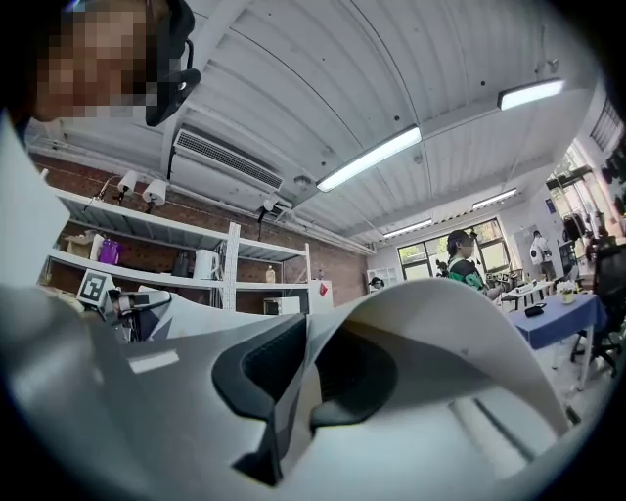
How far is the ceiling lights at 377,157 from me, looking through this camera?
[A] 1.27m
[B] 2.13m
[A] 1.27m
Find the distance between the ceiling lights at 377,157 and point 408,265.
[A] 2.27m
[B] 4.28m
[B] 4.28m
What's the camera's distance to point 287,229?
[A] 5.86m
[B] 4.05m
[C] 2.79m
[C] 2.79m
